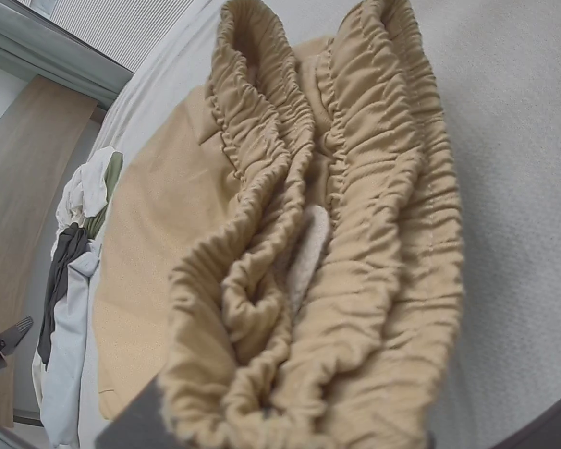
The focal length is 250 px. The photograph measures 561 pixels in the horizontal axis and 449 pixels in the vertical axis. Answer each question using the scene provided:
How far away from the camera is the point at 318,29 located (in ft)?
0.462

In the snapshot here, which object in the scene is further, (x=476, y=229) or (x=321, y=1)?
(x=321, y=1)

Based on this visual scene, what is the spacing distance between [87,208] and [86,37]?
1.140 meters

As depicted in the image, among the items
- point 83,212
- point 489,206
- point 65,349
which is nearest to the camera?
point 489,206

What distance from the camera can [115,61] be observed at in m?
0.937

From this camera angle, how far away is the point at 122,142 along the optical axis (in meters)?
0.473

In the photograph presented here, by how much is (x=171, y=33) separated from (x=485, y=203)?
3.365 ft

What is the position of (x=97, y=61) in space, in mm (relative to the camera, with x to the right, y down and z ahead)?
(-902, -757, 852)

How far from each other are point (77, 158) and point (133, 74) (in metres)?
0.518

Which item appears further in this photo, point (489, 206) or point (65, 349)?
point (65, 349)

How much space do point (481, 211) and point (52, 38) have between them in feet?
4.921

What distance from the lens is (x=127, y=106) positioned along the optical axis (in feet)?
2.113

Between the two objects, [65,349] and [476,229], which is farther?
[65,349]

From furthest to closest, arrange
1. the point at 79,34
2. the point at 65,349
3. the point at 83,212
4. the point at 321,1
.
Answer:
the point at 79,34, the point at 83,212, the point at 65,349, the point at 321,1

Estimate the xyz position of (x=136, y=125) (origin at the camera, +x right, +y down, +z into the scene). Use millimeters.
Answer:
(-298, -194, 433)

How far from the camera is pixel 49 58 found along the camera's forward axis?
28.19 inches

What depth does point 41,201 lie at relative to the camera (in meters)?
0.730

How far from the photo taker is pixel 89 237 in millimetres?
404

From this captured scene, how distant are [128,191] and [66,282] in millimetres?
313

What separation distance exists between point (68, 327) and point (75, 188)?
296 millimetres

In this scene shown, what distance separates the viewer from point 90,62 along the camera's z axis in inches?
32.88

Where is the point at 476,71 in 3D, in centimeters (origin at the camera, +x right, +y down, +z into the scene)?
(7.9, -5.5, 7.1)

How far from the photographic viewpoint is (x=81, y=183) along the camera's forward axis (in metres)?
0.440
